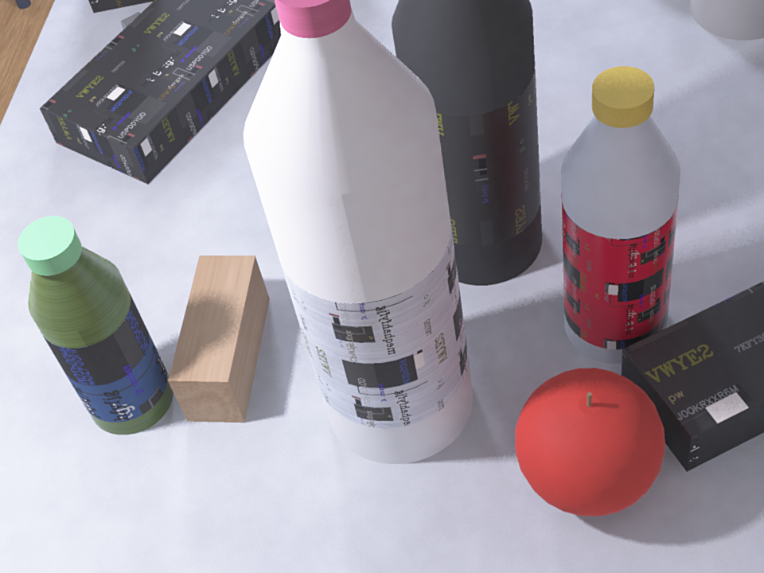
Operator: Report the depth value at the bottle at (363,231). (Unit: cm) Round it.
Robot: Roughly 55 centimetres.
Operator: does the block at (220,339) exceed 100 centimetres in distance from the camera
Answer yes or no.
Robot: No.
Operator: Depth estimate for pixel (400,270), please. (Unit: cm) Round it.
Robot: Roughly 58 centimetres.
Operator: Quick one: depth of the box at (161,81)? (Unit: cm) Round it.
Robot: Roughly 89 centimetres.
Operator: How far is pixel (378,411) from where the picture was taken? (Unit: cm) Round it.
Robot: Roughly 67 centimetres.
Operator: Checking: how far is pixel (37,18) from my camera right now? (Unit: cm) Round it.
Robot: Roughly 244 centimetres.
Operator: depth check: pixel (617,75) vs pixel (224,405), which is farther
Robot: Pixel (224,405).
